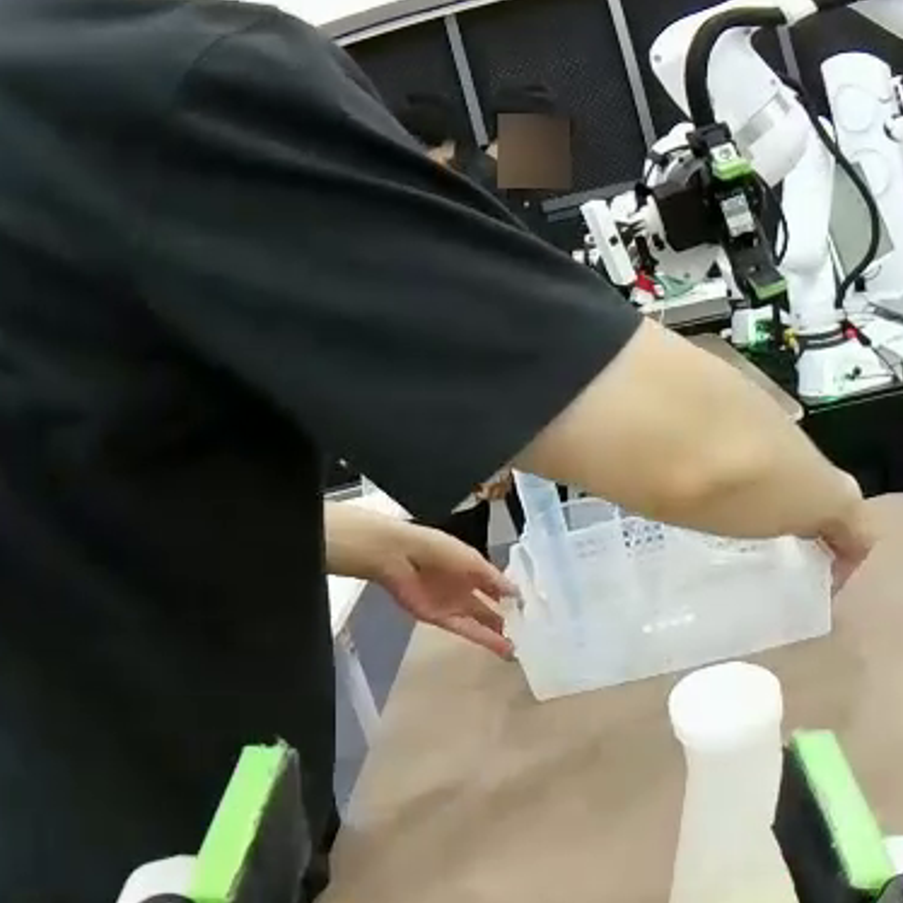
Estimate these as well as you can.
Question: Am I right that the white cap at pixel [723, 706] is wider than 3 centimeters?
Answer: Yes.

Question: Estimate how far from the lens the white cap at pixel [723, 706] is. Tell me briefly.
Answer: 37.8 centimeters from the camera.

